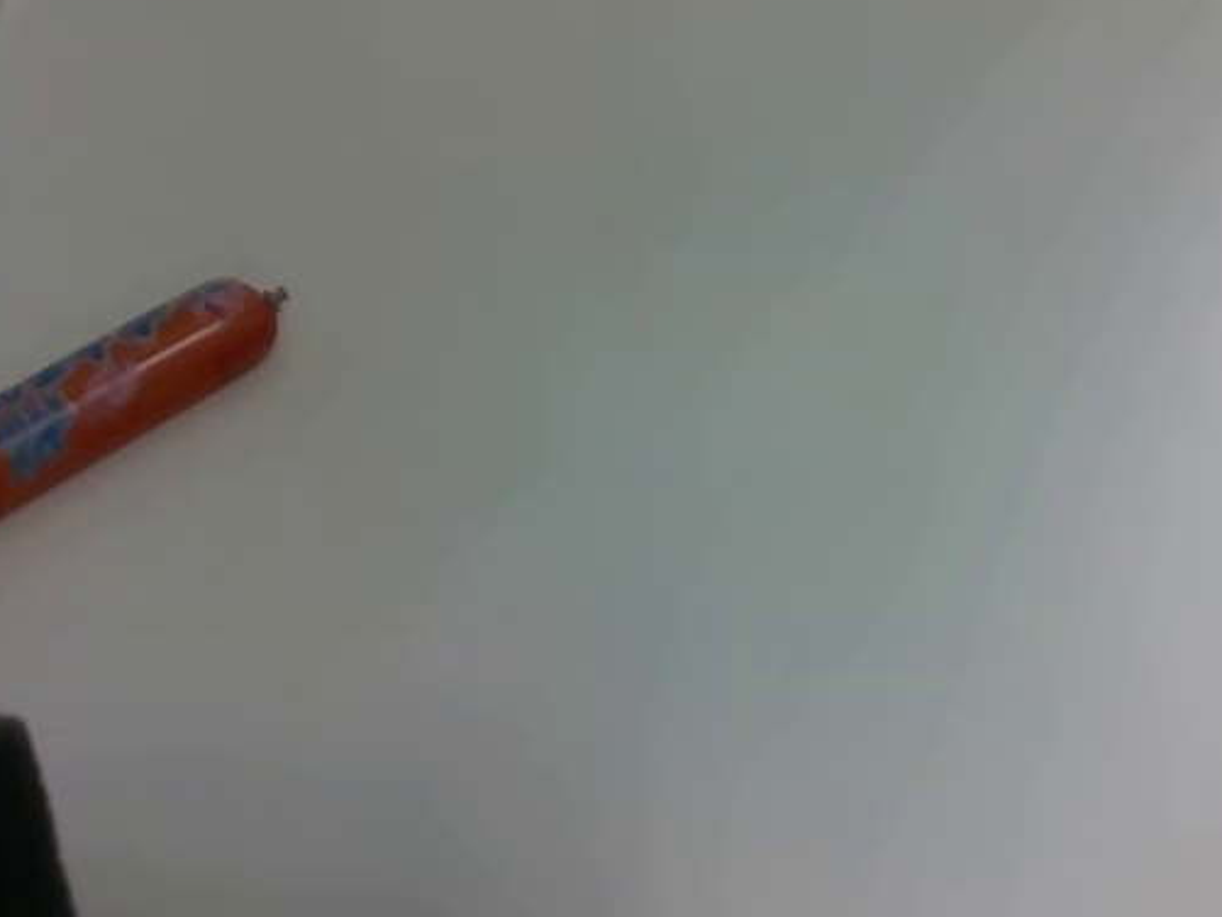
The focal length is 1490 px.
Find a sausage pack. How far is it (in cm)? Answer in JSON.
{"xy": [115, 398], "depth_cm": 43.1}
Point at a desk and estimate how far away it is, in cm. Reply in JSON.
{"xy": [898, 437], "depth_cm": 45.0}
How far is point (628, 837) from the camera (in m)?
0.382
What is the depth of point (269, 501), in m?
0.436
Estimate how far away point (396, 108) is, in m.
0.524
